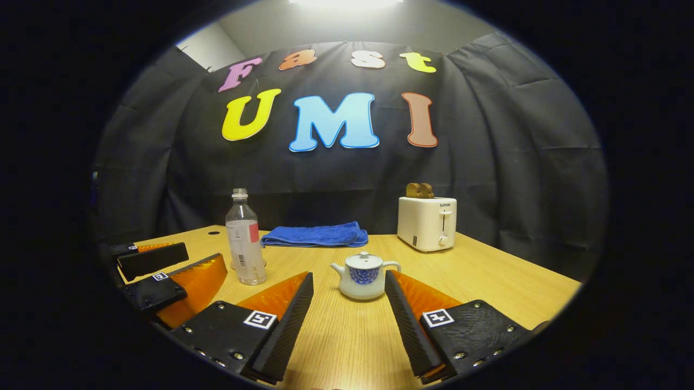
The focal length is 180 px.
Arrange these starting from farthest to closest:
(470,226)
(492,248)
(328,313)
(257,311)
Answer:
(470,226) → (492,248) → (328,313) → (257,311)

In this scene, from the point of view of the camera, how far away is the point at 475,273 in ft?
0.86

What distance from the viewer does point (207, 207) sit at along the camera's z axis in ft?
2.07

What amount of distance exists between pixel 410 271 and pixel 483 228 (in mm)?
517

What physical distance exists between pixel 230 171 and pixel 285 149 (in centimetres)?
28.1

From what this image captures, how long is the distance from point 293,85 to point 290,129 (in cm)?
29.6

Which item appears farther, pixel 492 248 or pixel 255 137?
pixel 255 137

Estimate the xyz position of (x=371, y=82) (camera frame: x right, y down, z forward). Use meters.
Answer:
(0.110, -0.626, 0.633)

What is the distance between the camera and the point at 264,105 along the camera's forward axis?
24.05 inches

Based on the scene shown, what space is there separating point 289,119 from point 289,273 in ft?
2.10

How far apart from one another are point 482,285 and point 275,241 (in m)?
0.57

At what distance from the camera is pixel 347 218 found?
661 millimetres

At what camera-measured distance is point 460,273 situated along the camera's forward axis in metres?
0.28

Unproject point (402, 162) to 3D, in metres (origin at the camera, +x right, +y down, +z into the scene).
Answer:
(0.215, -0.167, 0.649)

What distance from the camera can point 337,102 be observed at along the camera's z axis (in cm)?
63.1

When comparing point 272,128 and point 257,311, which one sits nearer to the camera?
point 257,311

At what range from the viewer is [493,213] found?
21.73 inches

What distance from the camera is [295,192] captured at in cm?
64.6

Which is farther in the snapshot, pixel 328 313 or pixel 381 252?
pixel 381 252

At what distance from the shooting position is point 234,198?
244 millimetres

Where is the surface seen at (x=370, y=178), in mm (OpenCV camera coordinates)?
(85, -89, 647)

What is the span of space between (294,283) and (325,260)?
0.30m

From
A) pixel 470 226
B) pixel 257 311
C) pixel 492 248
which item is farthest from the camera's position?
pixel 470 226
